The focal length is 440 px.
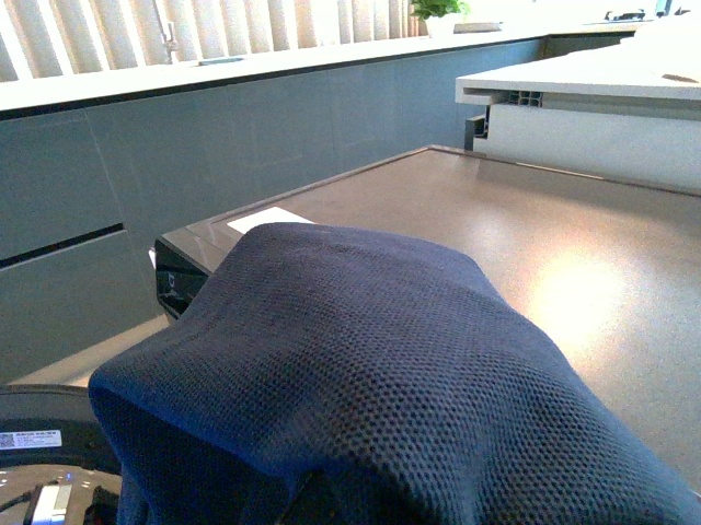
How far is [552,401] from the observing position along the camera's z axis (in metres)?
0.075

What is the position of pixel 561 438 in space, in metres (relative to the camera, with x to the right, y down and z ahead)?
(0.035, 0.028, 0.071)

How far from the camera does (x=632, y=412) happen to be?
0.912ft

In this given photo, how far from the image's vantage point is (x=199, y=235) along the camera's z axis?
542mm

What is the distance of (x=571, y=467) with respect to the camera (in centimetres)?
6.9

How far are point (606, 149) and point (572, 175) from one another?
0.062 m

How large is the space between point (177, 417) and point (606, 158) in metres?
0.757

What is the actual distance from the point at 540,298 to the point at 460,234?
0.153 metres

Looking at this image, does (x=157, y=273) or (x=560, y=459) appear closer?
(x=560, y=459)

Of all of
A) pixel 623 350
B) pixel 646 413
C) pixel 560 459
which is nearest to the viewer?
pixel 560 459

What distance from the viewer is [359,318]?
3.15 inches

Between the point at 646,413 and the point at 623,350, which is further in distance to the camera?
the point at 623,350

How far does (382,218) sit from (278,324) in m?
0.508

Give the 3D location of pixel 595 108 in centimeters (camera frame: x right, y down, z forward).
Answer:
(37.2, -24.2, 65.7)

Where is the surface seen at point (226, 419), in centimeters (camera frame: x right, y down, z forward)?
(-2.2, 2.7, 7.6)

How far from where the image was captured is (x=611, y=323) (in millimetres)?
357

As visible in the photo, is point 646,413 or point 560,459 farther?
point 646,413

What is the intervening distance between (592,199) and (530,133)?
8.08 inches

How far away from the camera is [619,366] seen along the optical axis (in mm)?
314

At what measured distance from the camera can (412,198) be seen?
640mm

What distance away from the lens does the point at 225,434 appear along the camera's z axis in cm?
7.5

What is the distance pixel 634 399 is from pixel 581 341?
0.060 m

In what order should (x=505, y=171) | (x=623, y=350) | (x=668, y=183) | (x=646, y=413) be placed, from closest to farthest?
(x=646, y=413)
(x=623, y=350)
(x=668, y=183)
(x=505, y=171)
